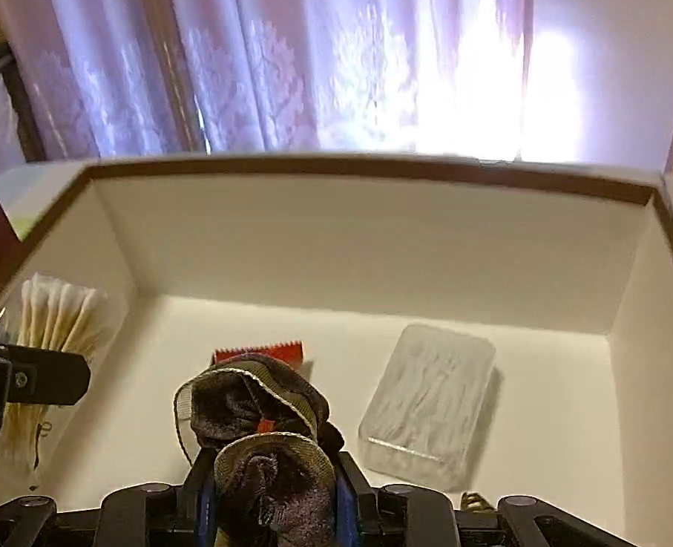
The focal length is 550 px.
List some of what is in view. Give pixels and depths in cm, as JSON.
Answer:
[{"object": "brown scrunchie", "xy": [271, 462], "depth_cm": 10.8}]

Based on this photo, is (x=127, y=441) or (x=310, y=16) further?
(x=310, y=16)

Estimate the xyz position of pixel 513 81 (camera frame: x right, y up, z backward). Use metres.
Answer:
(0.461, 0.498, -1.318)

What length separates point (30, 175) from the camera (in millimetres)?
589

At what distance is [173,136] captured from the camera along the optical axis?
4.820 feet

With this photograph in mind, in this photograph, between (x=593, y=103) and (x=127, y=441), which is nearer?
(x=127, y=441)

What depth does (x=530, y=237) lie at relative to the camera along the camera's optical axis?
0.31 meters

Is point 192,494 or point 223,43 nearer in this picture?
point 192,494

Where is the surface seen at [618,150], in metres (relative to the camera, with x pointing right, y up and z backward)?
(0.400, 0.181, -0.700)

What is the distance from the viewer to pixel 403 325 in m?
0.36

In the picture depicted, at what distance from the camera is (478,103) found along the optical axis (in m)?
1.38

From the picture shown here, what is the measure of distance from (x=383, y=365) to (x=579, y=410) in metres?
0.13

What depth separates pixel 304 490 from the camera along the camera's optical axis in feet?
0.35

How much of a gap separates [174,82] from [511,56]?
2.846ft

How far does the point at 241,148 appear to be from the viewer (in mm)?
1524

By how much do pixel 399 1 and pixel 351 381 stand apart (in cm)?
116.1

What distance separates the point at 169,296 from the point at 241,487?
1.026ft

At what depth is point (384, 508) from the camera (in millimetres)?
94
